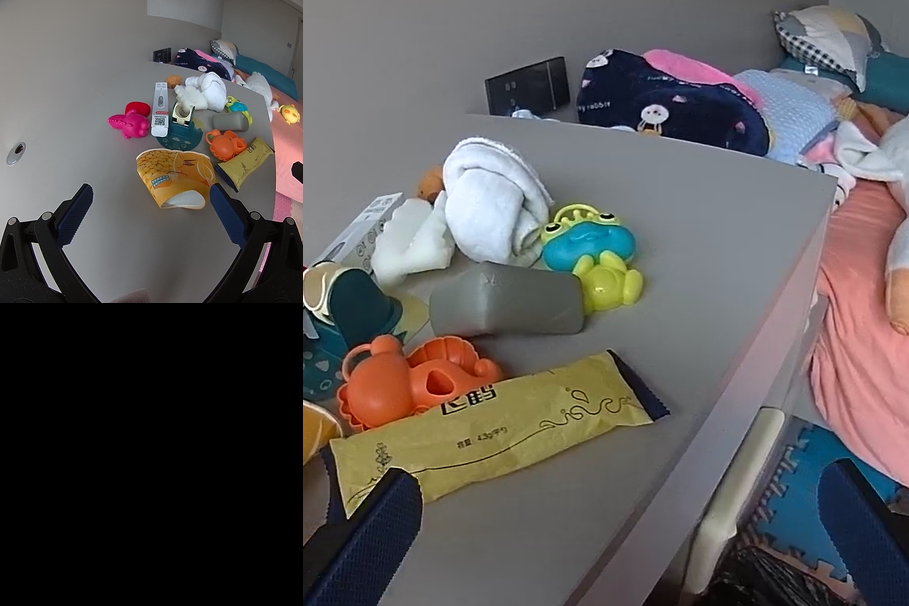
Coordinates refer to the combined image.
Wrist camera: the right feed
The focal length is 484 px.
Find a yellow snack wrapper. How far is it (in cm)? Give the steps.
Pixel: (492, 434)
Opposite edges: (471, 392), (503, 476)
Span in the image = √((503 − 471)² + (476 − 392)²) = 90 px
Real span ≈ 3.6 cm
Distance from the camera = focal length × real span / span in the image = 484 × 3.6 / 90 = 19.4 cm
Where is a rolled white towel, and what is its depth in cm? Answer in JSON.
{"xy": [492, 197], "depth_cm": 26.3}
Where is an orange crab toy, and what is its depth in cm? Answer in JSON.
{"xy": [406, 383], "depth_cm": 19.7}
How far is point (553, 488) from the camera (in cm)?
18.6
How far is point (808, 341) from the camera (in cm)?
70.6
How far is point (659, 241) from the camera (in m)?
0.313
